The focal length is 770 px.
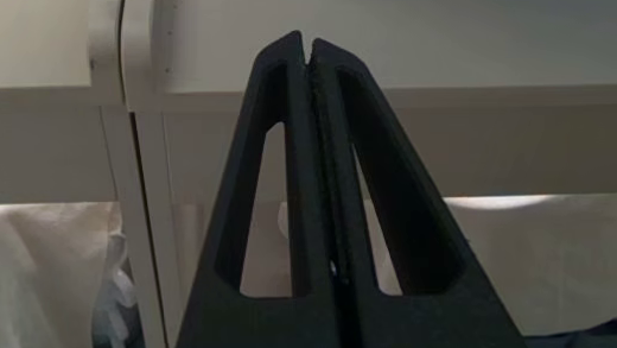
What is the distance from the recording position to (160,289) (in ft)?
1.766

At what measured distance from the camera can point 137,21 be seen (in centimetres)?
37.0

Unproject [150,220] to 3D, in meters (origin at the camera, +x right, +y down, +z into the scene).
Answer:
(-0.099, 0.028, 0.478)

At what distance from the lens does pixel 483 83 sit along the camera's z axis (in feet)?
1.305

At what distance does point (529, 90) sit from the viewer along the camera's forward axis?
40.2 cm

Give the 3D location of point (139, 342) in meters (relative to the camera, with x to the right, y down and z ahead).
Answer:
(-0.168, 0.164, 0.767)

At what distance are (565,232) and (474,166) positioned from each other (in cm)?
29.7

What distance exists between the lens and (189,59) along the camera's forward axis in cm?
39.6

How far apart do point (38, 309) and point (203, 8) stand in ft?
1.263

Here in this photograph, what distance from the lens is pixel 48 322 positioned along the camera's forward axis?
698 mm

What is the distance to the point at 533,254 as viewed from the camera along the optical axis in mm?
720

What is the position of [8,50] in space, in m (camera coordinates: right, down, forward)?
(-0.156, -0.064, 0.387)

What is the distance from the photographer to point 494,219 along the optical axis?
0.685 m

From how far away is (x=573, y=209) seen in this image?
690 mm
